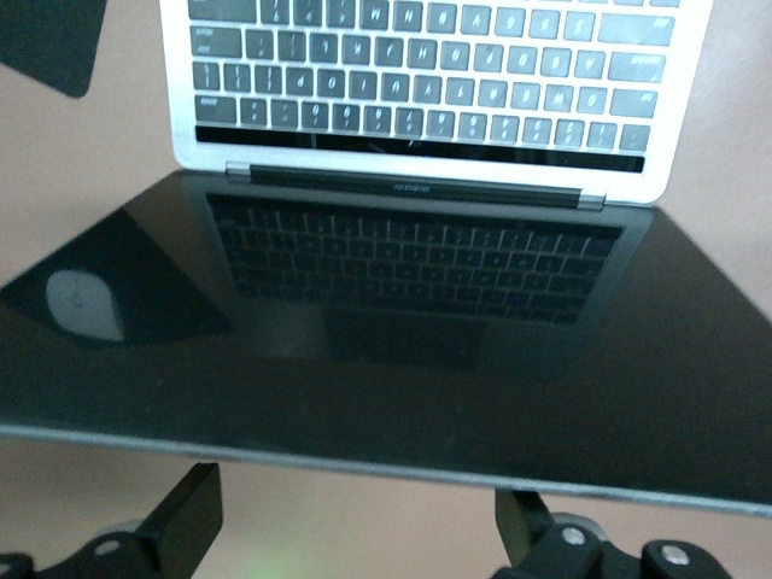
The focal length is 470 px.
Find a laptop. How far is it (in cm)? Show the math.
Pixel: (548, 101)
Edge pixels: (170, 104), (685, 104)
Size in the image = 685 - 170 = 515 px
Physical size ≈ 30.2 cm
Depth = focal length · physical size / size in the image = 470 · 30.2 / 515 = 27.6 cm
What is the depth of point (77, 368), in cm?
14.2
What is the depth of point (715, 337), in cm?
16.9
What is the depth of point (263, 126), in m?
0.283
